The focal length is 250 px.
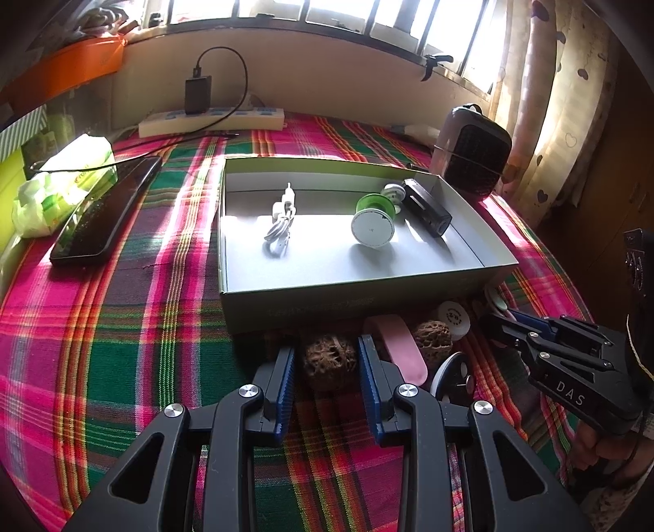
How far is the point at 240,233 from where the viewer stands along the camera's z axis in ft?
0.59

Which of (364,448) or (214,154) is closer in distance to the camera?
(364,448)

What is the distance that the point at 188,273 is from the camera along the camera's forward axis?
0.488ft

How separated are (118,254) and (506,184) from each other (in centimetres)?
66.1

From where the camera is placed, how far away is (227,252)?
16.4cm

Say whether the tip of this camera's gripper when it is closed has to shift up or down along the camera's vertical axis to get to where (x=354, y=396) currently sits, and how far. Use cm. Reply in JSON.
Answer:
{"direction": "down", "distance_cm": 2.8}

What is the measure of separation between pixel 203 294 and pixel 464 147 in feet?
1.14

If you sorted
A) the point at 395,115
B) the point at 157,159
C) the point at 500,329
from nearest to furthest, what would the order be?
the point at 500,329 < the point at 157,159 < the point at 395,115

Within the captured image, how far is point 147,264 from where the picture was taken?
144mm

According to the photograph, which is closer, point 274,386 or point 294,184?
point 274,386

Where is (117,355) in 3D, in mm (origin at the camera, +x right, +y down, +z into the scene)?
(-120, 44, 102)

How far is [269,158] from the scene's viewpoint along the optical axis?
20.1 centimetres

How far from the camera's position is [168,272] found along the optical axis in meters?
0.14

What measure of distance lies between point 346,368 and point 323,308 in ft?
0.12

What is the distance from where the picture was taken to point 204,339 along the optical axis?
125mm

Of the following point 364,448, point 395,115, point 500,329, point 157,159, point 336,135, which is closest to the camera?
point 364,448

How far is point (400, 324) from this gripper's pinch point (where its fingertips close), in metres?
0.04

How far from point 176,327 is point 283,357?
7.2 cm

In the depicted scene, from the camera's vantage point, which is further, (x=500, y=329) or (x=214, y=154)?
(x=214, y=154)

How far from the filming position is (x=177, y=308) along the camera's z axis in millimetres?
132

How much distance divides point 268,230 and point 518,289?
267mm

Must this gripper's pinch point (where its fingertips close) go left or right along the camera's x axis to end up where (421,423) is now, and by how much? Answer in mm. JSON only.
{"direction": "right", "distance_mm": 28}

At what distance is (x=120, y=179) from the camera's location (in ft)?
0.63

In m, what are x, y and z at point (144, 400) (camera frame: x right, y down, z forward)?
(-0.094, 0.063, 0.093)

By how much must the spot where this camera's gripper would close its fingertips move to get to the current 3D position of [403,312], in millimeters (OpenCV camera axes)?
(52, -11, 34)

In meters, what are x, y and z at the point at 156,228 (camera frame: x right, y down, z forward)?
(-0.140, -0.041, 0.170)

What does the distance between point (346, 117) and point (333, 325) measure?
1.732 feet
